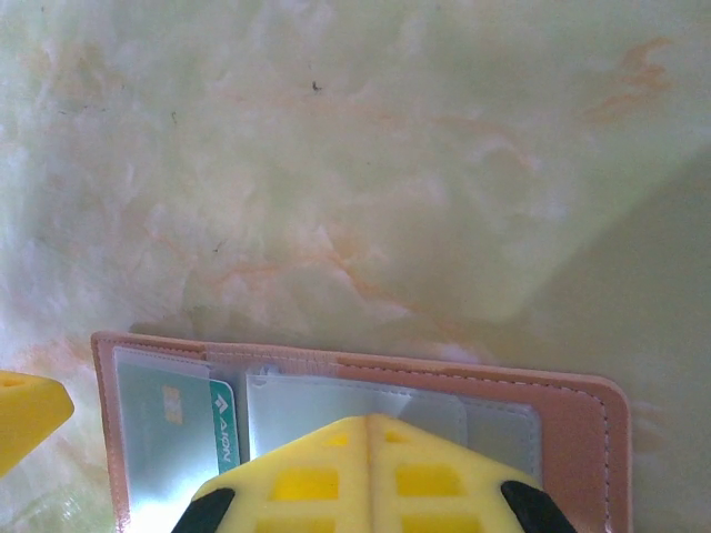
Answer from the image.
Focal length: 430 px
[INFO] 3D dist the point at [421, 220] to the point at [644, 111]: 43 mm
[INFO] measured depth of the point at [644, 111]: 69 mm
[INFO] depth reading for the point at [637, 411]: 74 mm
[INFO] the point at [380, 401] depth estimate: 96 mm
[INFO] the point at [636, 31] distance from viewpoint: 69 mm
